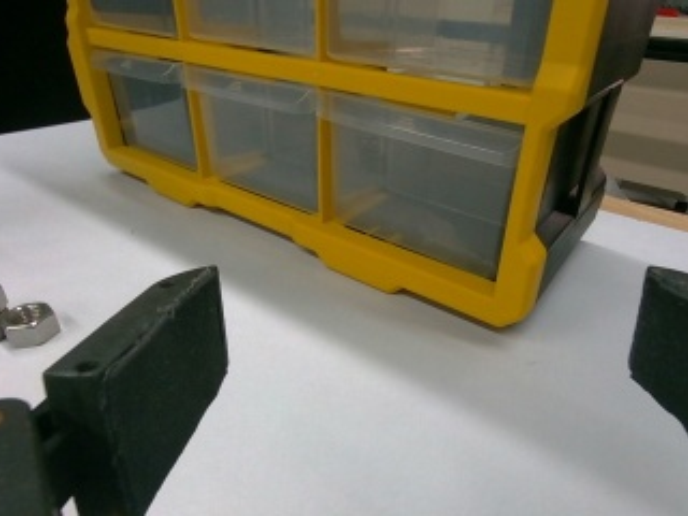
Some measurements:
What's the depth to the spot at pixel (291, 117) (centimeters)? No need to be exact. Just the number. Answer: 29
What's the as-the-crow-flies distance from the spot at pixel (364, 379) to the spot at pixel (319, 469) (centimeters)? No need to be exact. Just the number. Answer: 5
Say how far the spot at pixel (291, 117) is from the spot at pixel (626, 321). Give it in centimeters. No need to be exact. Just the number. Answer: 23
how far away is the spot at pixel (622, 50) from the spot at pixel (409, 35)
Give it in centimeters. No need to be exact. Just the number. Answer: 10
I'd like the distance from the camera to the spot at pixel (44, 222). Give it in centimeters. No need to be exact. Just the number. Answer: 35
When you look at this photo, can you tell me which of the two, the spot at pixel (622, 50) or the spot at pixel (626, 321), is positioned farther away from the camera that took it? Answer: spot at pixel (626, 321)
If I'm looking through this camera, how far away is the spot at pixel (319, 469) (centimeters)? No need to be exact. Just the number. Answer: 17
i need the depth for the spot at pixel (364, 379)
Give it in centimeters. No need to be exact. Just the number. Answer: 21
